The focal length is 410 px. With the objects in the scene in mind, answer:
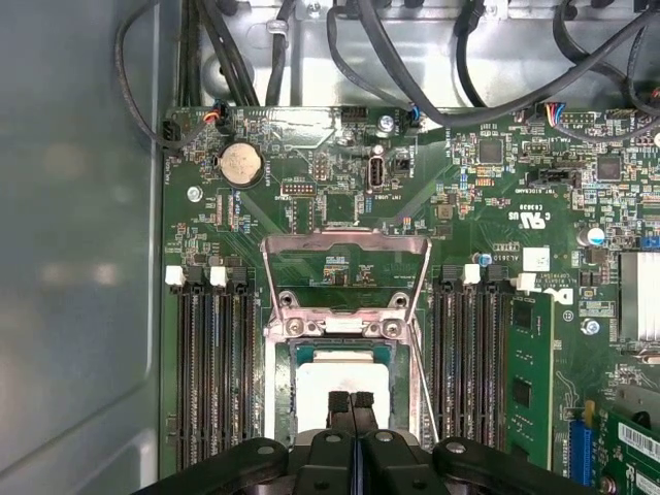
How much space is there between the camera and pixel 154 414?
0.655 feet

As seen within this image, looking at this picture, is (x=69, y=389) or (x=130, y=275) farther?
(x=130, y=275)

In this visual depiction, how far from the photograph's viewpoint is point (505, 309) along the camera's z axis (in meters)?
0.193

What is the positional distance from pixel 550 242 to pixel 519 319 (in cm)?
4.5

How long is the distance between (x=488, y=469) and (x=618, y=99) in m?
0.207

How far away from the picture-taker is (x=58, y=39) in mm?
129

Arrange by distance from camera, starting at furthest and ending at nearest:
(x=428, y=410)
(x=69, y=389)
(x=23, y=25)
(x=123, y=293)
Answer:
(x=428, y=410)
(x=123, y=293)
(x=69, y=389)
(x=23, y=25)

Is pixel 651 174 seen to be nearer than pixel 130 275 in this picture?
No

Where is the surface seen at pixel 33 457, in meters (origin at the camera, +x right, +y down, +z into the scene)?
(-0.088, 0.062, 0.121)

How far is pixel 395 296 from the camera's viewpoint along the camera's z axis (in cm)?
19.9

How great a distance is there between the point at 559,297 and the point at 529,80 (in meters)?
0.114

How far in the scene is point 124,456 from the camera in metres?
0.174

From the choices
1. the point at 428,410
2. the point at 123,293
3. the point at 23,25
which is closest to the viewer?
the point at 23,25

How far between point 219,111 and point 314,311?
0.336 ft

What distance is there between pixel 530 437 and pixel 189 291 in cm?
16.6

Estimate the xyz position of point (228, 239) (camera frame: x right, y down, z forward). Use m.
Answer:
(-0.049, -0.006, 0.202)

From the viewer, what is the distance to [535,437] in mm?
172

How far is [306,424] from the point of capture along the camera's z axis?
191mm

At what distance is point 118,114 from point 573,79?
201mm

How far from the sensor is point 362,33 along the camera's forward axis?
0.713 ft

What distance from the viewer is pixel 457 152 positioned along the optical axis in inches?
7.93

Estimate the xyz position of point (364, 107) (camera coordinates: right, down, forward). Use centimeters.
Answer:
(1.8, -7.0, 19.8)

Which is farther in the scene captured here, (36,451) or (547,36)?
(547,36)
